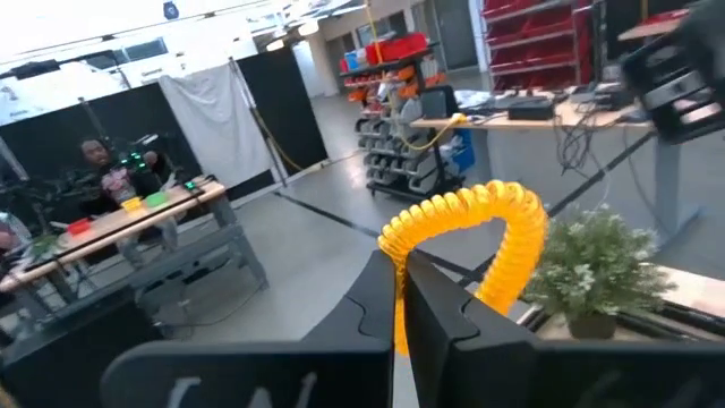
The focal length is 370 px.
Estimate the camera's range to the spot at pixel <142, 117>. Report lengths in metres. A rough figure will do.
4.0 meters
What's the distance between the spot at pixel <119, 47> and the spot at pixel <312, 217> in metres? A rough figure will do.
3.0 meters
Distance of the spot at pixel <679, 234> from camera < 5 meters?
Yes
From the camera's point of view, is the spot at pixel <119, 47> more than 2 meters away?
Yes
Tell me the distance from the viewpoint to the spot at pixel <632, 18>. Report lengths in metres. A rough figure will do.
3.9 meters
Which has the larger depth value, the spot at pixel <312, 217> or the spot at pixel <232, 332>?
The spot at pixel <312, 217>
Estimate the distance between the camera and the spot at pixel <155, 120>. Report lengths in metres. A rough figure will do.
4.1 meters
